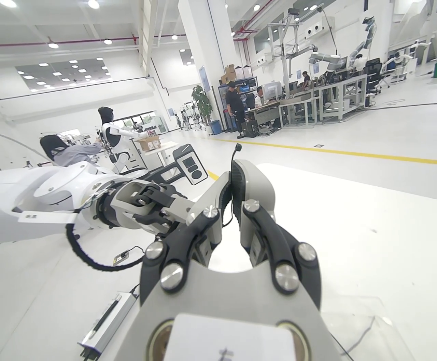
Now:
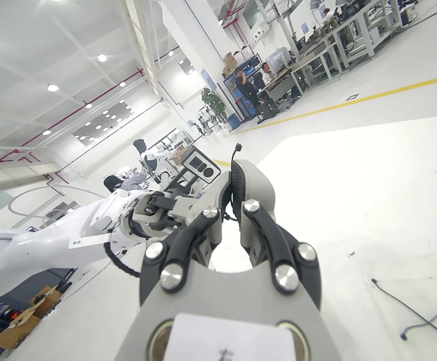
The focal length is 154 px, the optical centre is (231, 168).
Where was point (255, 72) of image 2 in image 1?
[249, 92]
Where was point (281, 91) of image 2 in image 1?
[266, 118]
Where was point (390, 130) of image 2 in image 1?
[346, 186]
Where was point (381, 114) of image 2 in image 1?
[335, 167]
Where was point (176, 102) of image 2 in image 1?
[163, 85]
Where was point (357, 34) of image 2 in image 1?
[335, 97]
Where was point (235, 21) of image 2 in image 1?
[245, 40]
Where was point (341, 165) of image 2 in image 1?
[305, 203]
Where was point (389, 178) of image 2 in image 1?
[339, 226]
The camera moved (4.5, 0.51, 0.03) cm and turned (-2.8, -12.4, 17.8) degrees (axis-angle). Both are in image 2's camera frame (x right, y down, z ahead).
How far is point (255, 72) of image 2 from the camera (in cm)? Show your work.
Same point in image 1: (249, 92)
Lens distortion: small
Corrected for the turn = (249, 92) rotated by (2.8, 12.4, -17.8) degrees = (257, 72)
Shift in x = 257 − 255 = 2 px, too small to triangulate
Depth by eye ≈ 384.5 cm
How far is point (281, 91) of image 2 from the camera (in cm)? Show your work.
Same point in image 1: (266, 118)
Lens distortion: small
Corrected for the turn = (266, 118) rotated by (2.8, 12.4, -17.8) degrees = (284, 92)
Shift in x = 284 − 281 = 3 px, too small to triangulate
Depth by eye ≈ 366.0 cm
